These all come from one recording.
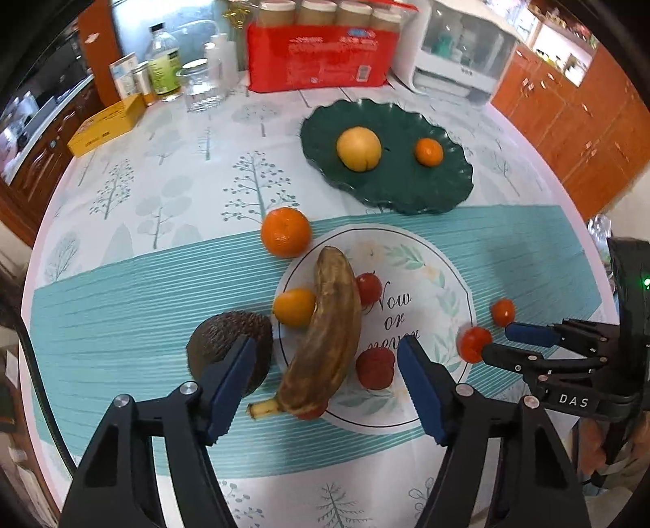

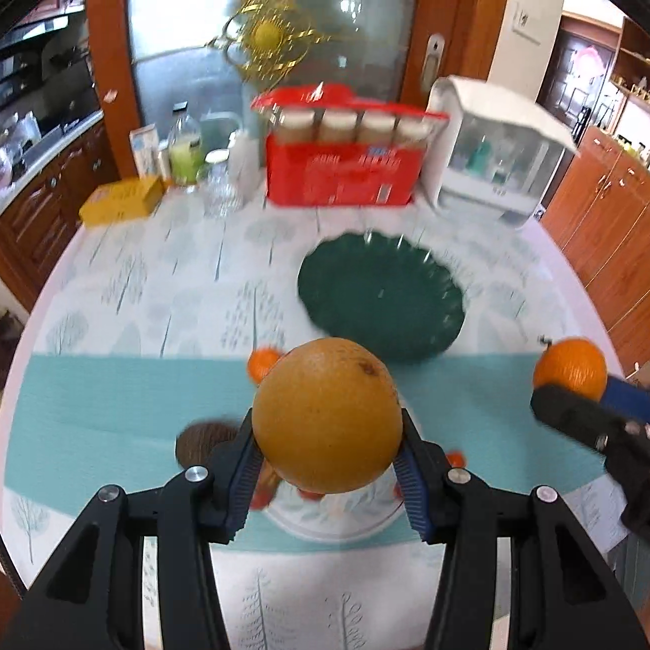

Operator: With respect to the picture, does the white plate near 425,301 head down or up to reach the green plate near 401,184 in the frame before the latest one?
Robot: Up.
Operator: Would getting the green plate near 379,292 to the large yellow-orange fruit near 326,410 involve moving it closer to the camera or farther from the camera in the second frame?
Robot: Closer.
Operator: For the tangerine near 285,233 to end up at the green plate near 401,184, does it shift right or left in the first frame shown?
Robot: Right.
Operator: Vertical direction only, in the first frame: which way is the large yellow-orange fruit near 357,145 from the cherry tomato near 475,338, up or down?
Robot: Up.
